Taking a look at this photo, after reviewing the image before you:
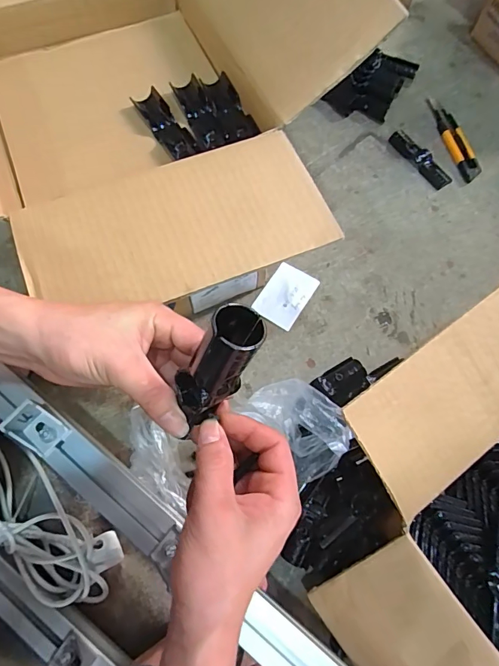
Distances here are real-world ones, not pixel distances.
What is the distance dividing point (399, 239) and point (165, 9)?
0.47 m

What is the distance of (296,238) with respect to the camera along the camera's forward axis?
358 mm

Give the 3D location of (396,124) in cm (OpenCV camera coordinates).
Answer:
(26.2, -37.1, 74.6)

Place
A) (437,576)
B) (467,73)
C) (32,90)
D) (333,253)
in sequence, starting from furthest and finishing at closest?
1. (467,73)
2. (333,253)
3. (32,90)
4. (437,576)

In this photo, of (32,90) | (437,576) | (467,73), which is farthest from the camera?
(467,73)

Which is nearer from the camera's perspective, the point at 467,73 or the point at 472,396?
the point at 472,396

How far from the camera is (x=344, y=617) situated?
1.396ft

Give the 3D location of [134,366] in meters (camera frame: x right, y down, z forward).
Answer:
(-0.075, 0.022, 0.275)

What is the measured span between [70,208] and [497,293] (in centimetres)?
42.3

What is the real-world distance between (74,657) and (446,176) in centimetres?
83.7

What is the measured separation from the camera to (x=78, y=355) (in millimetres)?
266

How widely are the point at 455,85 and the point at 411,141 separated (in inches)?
6.93

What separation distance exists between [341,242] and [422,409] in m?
0.35

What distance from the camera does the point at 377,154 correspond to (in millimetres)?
725

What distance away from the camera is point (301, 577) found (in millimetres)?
507

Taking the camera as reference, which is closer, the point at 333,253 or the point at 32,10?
the point at 32,10

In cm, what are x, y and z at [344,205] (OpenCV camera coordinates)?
(15.8, -21.1, 69.5)

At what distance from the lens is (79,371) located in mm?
271

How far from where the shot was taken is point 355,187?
0.71 metres

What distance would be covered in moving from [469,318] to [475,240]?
0.32 meters

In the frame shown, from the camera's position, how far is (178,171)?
15.16 inches

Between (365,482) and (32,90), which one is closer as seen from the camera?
(365,482)

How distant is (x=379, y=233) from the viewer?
67.8 centimetres
